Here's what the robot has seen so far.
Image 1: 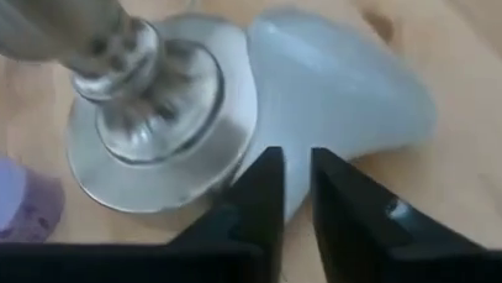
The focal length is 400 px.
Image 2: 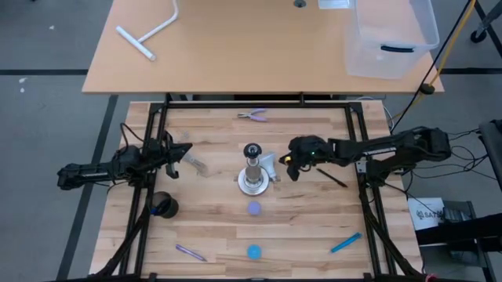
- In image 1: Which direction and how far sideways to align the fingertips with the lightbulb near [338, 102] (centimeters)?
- right by 2.2 cm
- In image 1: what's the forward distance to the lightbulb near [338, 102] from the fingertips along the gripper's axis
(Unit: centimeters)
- 5.9 cm
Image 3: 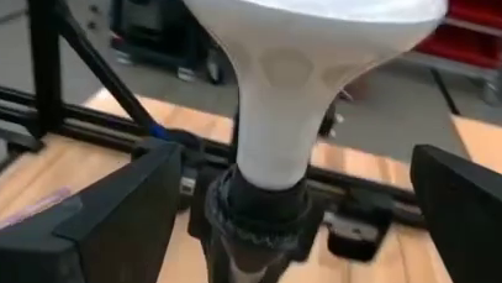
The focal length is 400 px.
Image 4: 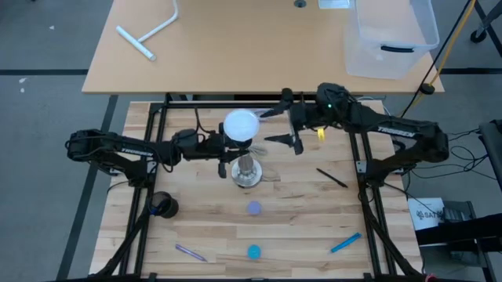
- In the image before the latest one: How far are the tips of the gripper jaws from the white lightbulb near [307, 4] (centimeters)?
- 4.4 cm
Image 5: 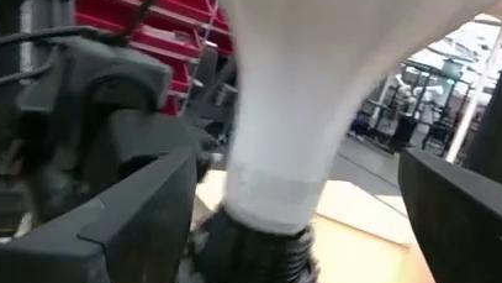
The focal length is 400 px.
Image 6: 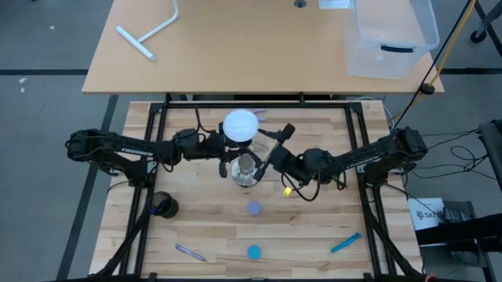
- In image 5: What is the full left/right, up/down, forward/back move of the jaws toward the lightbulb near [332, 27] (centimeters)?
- right by 0.9 cm, up by 3.4 cm, forward by 1.2 cm
